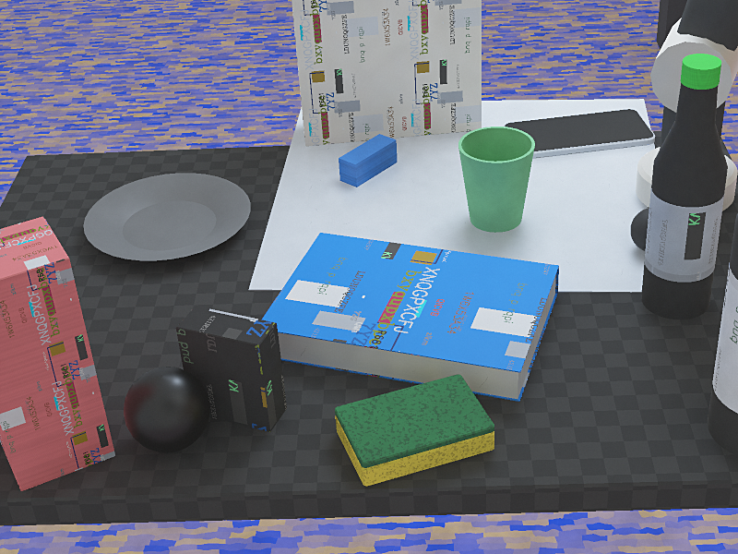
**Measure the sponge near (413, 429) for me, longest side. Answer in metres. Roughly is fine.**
0.11

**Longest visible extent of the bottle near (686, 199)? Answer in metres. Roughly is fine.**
0.24

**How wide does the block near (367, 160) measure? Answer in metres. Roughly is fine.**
0.04

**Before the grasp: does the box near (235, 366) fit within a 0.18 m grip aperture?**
Yes

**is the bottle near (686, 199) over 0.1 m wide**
No

